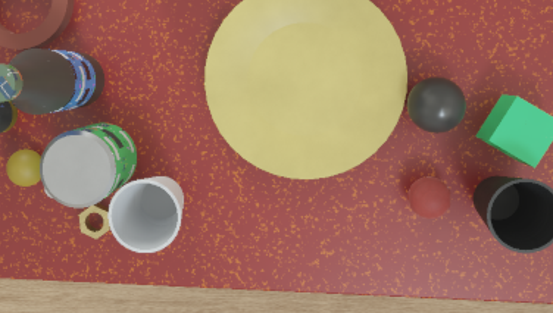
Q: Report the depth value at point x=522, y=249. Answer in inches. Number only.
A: 28.1
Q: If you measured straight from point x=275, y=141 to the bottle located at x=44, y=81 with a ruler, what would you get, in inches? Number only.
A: 10.3
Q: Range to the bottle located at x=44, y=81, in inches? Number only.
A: 24.4
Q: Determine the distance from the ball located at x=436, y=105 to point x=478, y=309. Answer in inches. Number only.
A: 43.2
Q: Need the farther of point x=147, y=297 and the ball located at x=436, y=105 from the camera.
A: point x=147, y=297
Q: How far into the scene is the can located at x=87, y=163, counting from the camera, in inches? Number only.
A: 27.1
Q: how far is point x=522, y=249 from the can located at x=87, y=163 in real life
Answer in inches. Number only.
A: 16.1
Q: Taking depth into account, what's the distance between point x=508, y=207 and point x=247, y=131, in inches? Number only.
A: 11.0
